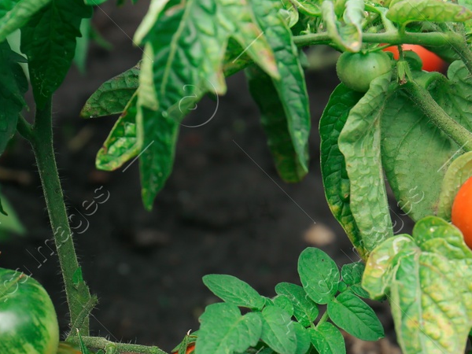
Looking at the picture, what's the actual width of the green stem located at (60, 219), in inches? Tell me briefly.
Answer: Roughly 0.4 in.
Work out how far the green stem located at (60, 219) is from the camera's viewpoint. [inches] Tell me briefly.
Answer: Its depth is about 29.6 in.
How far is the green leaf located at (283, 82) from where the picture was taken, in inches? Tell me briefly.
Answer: I'd estimate 25.1 in.
